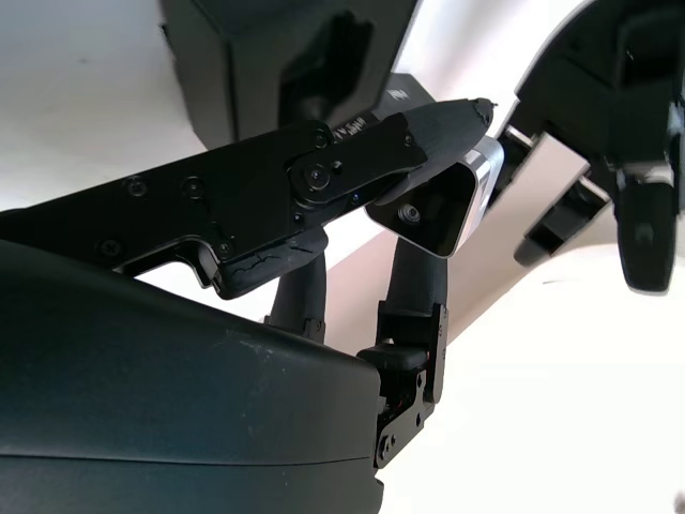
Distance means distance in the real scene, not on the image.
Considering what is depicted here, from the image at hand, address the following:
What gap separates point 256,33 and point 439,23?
172 mm

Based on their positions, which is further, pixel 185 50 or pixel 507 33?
pixel 507 33

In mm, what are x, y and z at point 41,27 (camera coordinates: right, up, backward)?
(-79, 58, -106)

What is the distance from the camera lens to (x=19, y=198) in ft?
0.479

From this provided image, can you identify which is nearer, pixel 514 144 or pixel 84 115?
pixel 84 115

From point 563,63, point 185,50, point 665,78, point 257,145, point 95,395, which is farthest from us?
point 563,63

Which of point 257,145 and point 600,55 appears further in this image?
point 600,55

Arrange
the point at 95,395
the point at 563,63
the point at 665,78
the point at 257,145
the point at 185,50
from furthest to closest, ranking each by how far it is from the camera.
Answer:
the point at 563,63 > the point at 665,78 > the point at 185,50 > the point at 257,145 > the point at 95,395

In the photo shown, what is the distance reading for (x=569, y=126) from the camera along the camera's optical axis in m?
0.203

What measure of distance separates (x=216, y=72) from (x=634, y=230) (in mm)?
173

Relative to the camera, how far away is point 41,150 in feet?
0.446

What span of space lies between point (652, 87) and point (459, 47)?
156 mm

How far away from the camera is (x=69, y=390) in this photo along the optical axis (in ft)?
0.159

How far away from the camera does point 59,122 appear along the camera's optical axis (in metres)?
0.131

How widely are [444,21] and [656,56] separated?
124 mm

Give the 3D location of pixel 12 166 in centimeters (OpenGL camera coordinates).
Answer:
(-10.9, 2.9, -13.4)

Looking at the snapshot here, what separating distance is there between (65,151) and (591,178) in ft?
0.770

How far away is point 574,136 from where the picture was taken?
206mm

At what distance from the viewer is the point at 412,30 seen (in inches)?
8.99

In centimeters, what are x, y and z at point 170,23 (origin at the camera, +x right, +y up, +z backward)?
(-5.3, 6.9, -12.3)

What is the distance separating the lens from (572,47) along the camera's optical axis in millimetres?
180

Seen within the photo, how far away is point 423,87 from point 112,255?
0.850ft

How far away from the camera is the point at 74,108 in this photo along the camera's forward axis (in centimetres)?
13.1
